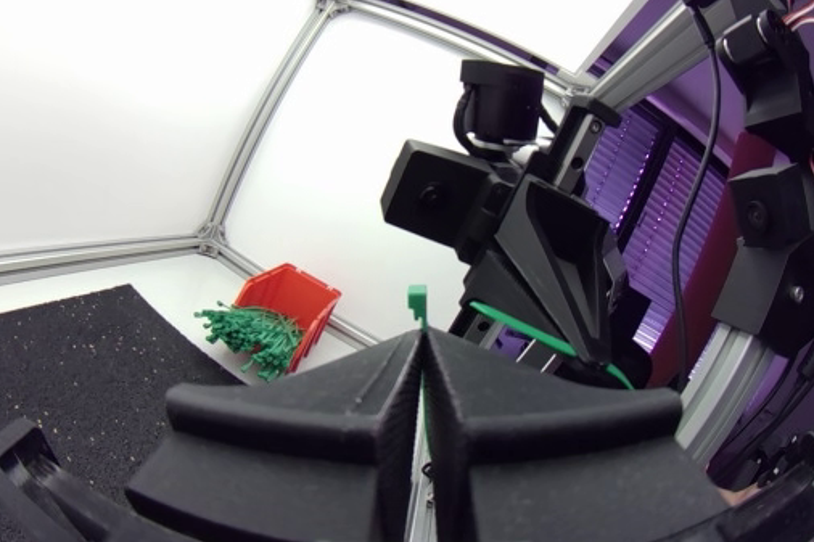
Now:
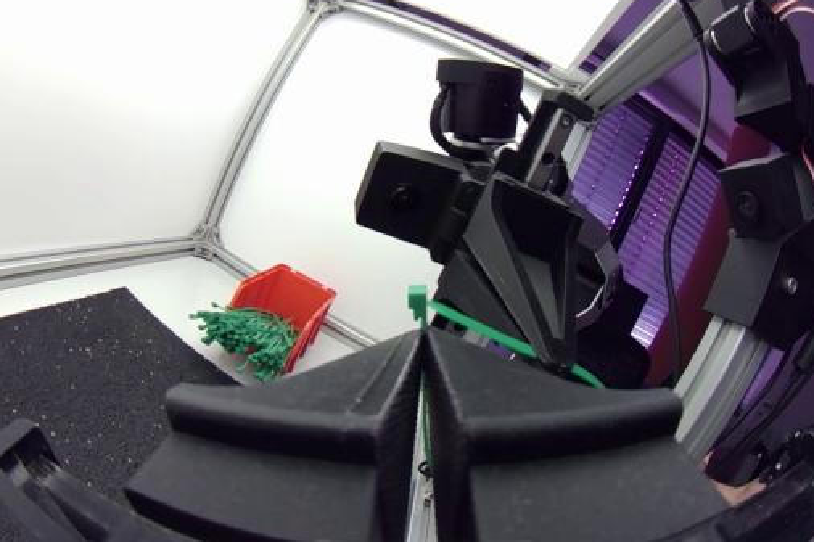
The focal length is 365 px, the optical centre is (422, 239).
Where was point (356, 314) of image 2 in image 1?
[359, 314]
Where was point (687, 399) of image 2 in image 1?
[694, 404]
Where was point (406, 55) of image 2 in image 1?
[415, 56]
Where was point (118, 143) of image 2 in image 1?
[124, 140]
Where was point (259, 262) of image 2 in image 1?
[265, 261]
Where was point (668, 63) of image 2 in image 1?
[677, 68]
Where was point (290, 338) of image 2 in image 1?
[295, 338]
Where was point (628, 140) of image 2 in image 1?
[633, 145]
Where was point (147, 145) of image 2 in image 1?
[153, 142]
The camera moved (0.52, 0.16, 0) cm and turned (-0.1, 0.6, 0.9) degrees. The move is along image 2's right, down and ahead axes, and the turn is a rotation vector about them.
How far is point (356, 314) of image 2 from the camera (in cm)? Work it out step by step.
Same point in image 1: (359, 314)
Lens distortion: small
Without the rotation = (359, 314) rotated by (0.1, -0.6, -0.9) degrees = (356, 314)
Parallax in x = 356 − 356 = 0 px, too small to triangulate
Depth by eye ≈ 86.5 cm
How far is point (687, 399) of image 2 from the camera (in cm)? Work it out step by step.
Same point in image 1: (694, 404)
Lens distortion: too large to triangulate
Depth by eye ≈ 14.0 cm
